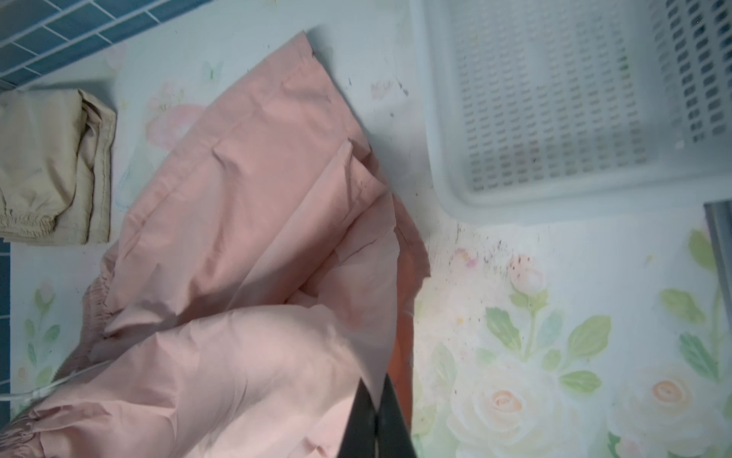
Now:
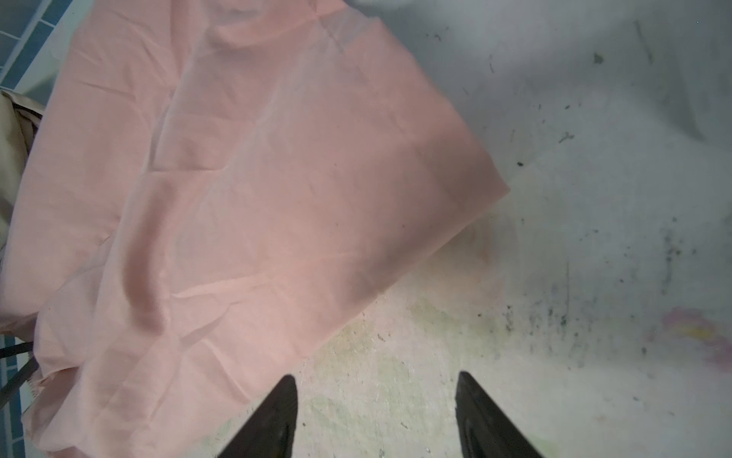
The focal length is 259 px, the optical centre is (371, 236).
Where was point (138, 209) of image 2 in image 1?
[217, 191]
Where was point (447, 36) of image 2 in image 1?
[391, 140]
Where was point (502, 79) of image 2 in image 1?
[409, 161]
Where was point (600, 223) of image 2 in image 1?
[436, 218]
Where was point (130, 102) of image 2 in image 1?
[206, 126]
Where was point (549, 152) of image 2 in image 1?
[423, 191]
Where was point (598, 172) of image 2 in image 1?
[437, 200]
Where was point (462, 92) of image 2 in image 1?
[395, 163]
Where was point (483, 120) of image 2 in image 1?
[402, 175]
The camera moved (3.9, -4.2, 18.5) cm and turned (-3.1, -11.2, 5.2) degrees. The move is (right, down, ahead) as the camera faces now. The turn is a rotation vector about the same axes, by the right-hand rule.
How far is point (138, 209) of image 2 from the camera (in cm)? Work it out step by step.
Match in image 1: (217, 191)
Lens distortion: small
With the camera's turn undone = (217, 191) rotated by (3.1, 11.2, -5.2) degrees = (274, 192)
Disparity in x = 274 − 138 = 136 px
Pixels from centre = 274 − 371 = -97 px
Depth = (focal length × move right − pixels from centre × move ahead) ÷ disparity = (259 × 3.9 − (-97) × 18.5) ÷ 136 = (1010.1 − (-1794.5)) ÷ 136 = 2804.6 ÷ 136 = 20.6 cm
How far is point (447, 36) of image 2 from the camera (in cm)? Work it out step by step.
Match in image 1: (391, 140)
Lens distortion: small, but non-square pixels can throw off triangulation
Depth ≈ 13.7 cm
